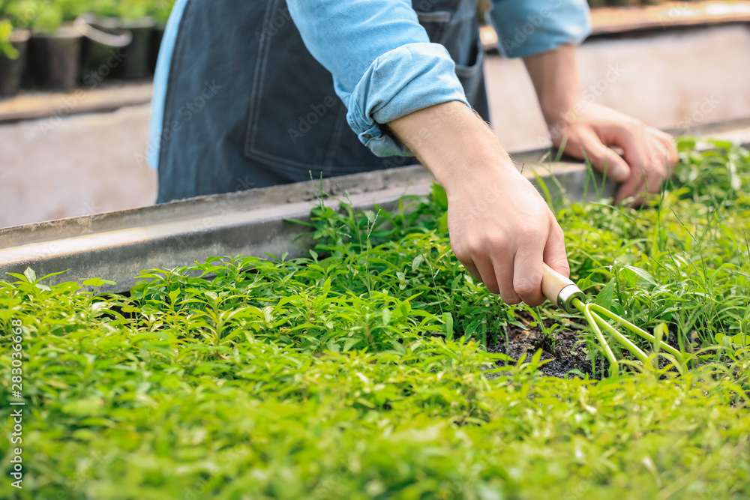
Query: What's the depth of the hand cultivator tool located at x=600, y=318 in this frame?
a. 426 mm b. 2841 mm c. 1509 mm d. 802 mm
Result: d. 802 mm
